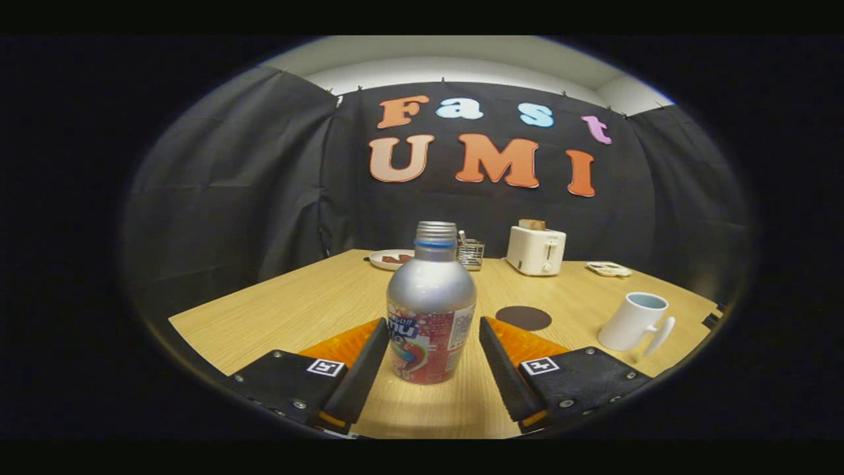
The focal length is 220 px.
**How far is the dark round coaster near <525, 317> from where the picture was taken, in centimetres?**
33.8cm

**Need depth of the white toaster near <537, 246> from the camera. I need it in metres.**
0.562m

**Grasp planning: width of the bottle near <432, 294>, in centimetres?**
6.6cm

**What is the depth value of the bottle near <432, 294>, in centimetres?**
14.4cm

